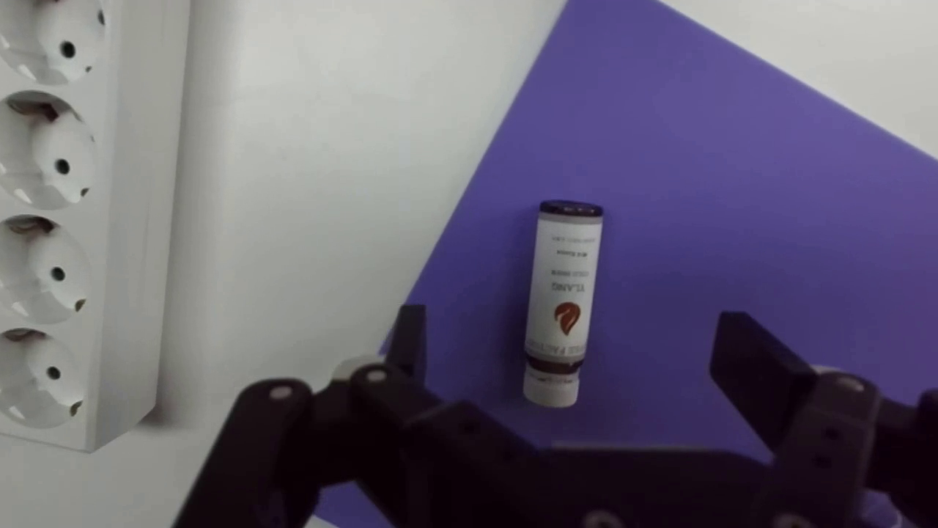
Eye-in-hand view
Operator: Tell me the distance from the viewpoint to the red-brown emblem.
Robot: approximately 0.198 meters
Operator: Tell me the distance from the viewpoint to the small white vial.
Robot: approximately 0.196 meters
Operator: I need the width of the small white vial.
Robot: approximately 0.024 meters
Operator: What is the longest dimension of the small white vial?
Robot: approximately 0.080 meters
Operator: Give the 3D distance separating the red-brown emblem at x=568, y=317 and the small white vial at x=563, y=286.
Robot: approximately 0.012 meters
